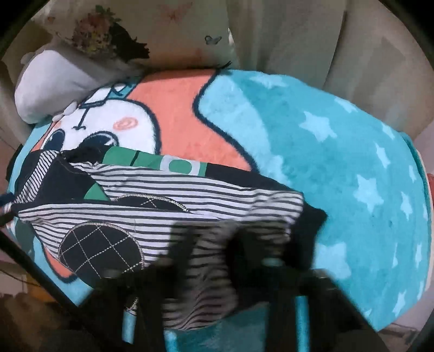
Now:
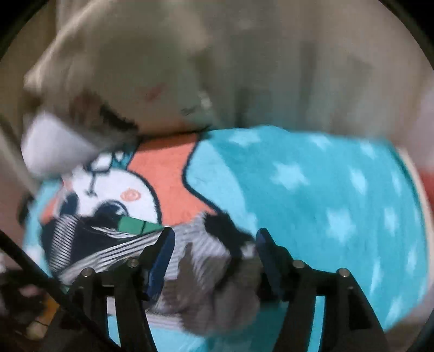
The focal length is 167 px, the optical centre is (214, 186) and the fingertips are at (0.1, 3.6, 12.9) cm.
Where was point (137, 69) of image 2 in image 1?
out of view
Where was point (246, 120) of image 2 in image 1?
[267, 70]
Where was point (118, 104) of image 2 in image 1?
[131, 24]
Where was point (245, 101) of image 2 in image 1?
[268, 53]
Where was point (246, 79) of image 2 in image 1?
[274, 27]
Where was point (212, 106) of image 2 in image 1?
[234, 46]
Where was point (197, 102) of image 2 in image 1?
[224, 32]
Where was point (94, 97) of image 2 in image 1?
[105, 15]
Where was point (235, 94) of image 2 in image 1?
[260, 39]
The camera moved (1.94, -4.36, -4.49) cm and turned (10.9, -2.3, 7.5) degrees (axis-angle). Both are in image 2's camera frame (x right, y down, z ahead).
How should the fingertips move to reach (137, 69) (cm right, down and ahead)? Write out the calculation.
In image 1: out of view, so can't triangulate
Depth by eye: about 16.7 cm
Right of the camera: about -10.5 cm
Down from the camera: about -15.9 cm
Offset = (right, down, depth) - fingertips = (-10.5, -15.9, 16.7) - (0.1, 3.6, 12.9) = (-10.6, -19.5, 3.8) cm
Between the fingers? no
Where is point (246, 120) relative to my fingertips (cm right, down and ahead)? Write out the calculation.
In image 1: (267, 70)
Lens distortion: too large to triangulate
Depth by eye: about 30.5 cm
Right of the camera: about 6.3 cm
Down from the camera: about -13.0 cm
Offset = (right, down, depth) - fingertips = (6.3, -13.0, 30.5) - (0.1, 3.6, 12.9) = (6.2, -16.6, 17.6) cm
Between the fingers? no
